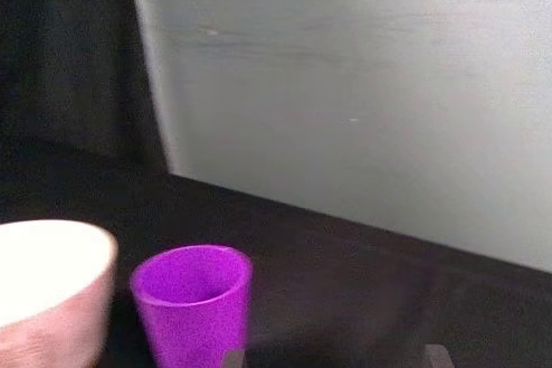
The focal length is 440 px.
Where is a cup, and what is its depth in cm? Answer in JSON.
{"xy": [191, 289], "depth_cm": 28.7}
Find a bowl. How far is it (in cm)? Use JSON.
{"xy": [30, 283], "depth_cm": 32.7}
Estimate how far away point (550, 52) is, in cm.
59.4
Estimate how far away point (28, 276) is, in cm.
32.6
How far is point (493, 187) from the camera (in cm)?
69.7
